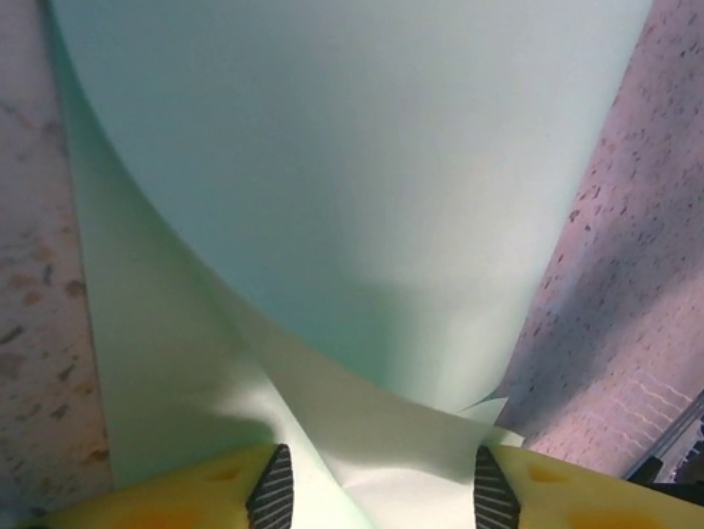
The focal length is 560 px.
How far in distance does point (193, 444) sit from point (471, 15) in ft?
0.24

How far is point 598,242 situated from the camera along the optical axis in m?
0.15

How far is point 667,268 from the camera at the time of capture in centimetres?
21.7

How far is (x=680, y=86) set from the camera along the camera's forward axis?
0.469 ft

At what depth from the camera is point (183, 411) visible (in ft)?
0.25

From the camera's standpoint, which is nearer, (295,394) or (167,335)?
(167,335)

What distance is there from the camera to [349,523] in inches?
4.82

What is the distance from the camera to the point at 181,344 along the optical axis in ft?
0.23

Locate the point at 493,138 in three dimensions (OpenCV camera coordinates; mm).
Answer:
(24, -21, 95)

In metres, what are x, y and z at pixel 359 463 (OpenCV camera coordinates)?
(0.002, 0.036, 0.101)

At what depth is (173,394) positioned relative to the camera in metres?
0.07

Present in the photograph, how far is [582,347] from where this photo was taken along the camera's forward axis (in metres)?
0.19

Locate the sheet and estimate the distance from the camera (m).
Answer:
(346,137), 0.074 m

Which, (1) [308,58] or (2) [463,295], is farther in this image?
(2) [463,295]

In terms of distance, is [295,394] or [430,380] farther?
[430,380]

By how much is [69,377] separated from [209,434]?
25 millimetres

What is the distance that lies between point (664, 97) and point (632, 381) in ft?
0.57

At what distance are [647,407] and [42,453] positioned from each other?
0.35 meters
